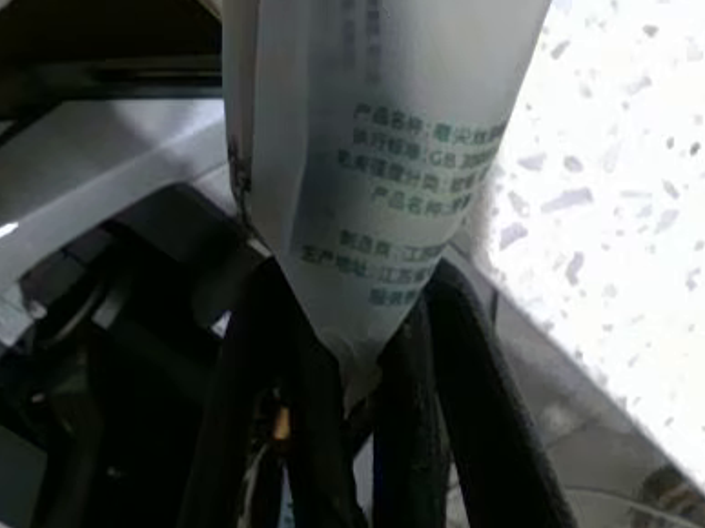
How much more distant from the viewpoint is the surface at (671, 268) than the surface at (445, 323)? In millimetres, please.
67
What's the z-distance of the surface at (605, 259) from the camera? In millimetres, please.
181
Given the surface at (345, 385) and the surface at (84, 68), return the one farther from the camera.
surface at (84, 68)
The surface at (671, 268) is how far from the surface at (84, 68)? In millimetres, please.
706
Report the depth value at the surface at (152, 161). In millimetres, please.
821
